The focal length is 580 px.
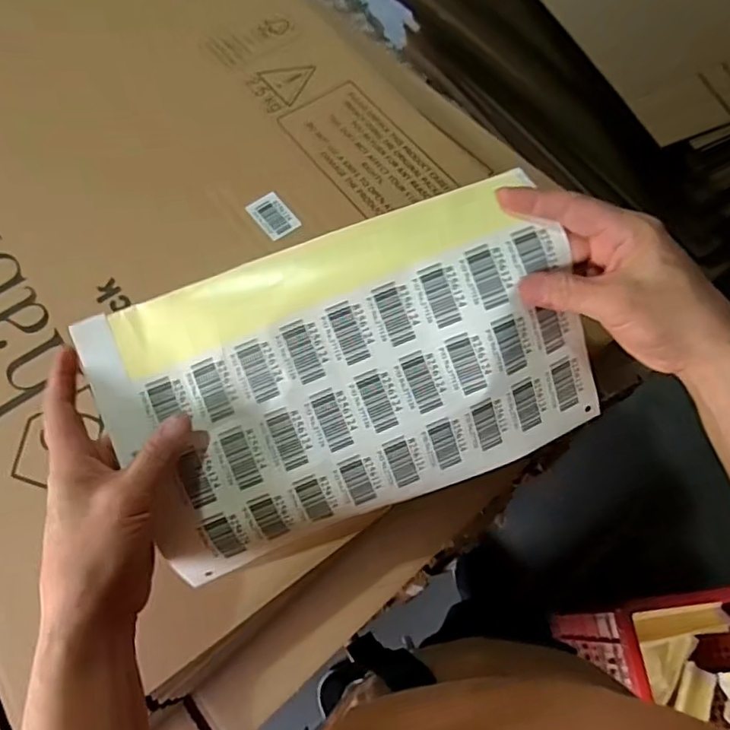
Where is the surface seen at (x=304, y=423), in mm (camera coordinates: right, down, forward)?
(-37, 36, 355)

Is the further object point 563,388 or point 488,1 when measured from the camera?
point 488,1

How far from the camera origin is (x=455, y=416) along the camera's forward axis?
364mm

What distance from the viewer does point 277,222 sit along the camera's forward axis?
510 millimetres

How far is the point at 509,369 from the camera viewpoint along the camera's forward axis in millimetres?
364

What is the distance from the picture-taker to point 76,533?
29.6cm

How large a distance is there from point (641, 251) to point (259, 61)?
0.440 metres

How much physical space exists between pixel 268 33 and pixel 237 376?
42.2 centimetres

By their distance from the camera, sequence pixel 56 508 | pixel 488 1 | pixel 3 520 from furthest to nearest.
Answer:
pixel 488 1 > pixel 3 520 > pixel 56 508

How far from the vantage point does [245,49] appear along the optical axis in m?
0.584

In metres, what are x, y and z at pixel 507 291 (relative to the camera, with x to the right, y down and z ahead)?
(0.086, -0.044, 0.349)

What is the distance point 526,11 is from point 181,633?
1.121 m

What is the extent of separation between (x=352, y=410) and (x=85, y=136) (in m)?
0.400

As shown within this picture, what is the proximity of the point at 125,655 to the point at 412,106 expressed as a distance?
51.0cm

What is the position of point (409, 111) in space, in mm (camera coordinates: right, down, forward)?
(43, -246, 560)

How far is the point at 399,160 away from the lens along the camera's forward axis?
535 mm

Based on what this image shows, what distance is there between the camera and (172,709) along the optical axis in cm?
40.4

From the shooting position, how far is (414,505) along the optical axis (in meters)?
0.467

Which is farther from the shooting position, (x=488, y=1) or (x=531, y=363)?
(x=488, y=1)

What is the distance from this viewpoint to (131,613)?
0.315m

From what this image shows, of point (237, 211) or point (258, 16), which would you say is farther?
point (258, 16)

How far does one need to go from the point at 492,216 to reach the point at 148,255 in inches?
11.94

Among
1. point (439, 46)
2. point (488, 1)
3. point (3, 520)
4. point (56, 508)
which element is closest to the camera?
point (56, 508)
